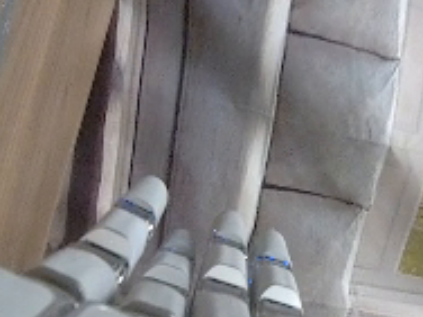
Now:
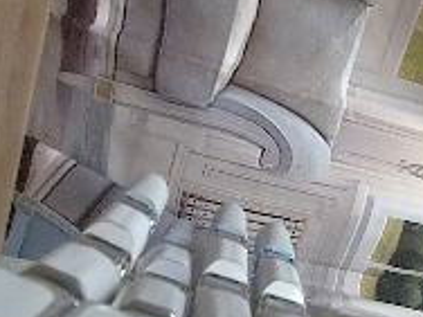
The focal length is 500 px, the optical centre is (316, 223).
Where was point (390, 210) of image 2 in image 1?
out of view
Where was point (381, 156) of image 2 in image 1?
out of view
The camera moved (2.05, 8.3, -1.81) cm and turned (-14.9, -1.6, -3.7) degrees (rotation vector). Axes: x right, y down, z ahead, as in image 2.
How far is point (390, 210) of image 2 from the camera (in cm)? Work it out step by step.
Same point in image 1: out of view, so can't triangulate
Depth by eye ≈ 77.1 cm
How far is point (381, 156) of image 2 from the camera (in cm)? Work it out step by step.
Same point in image 1: out of view, so can't triangulate
Depth by eye ≈ 75.3 cm
